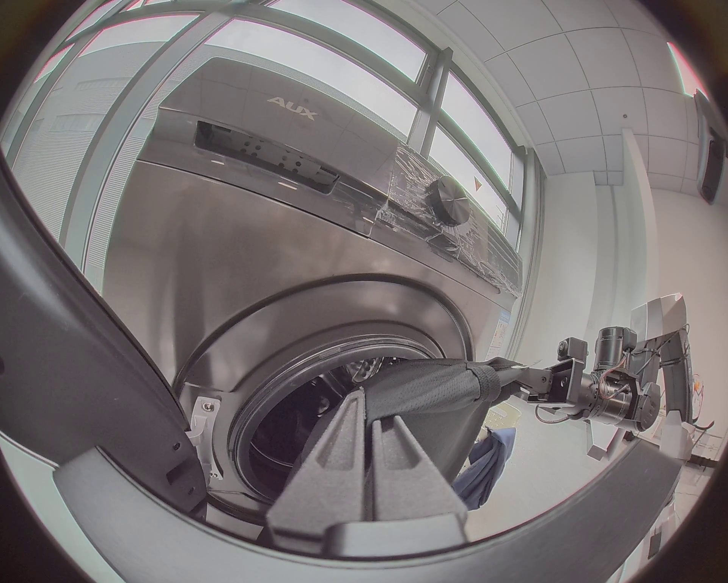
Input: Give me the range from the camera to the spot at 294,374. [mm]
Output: Approximately 169 mm.
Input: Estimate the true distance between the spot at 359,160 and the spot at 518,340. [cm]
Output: Roughly 246.8 cm in a straight line.
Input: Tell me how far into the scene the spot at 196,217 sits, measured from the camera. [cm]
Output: About 10.9 cm.
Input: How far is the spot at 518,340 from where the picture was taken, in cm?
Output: About 180.3 cm.
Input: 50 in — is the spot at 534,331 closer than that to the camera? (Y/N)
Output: N
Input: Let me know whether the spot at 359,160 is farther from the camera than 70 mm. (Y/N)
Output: Y
